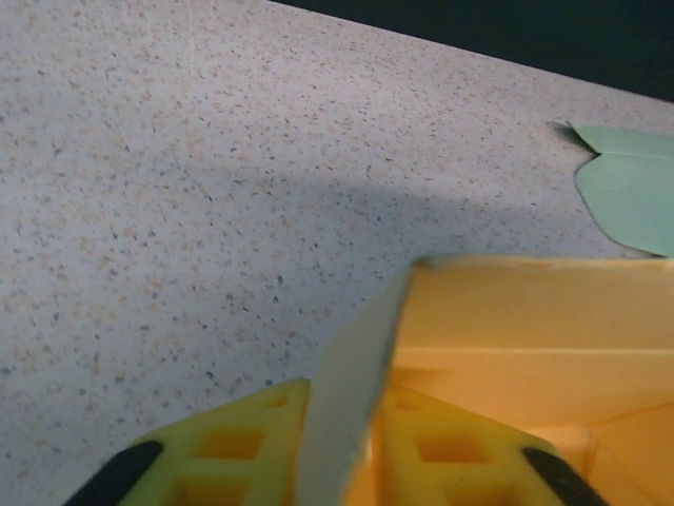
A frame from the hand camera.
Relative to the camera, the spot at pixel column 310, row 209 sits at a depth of 0.239m.
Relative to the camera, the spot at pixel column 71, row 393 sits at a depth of 0.161m.
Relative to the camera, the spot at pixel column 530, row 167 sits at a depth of 0.314m.
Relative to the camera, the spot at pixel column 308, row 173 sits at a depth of 0.253m.
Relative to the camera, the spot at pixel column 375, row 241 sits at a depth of 0.238m.
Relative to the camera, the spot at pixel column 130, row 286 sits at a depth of 0.189m.
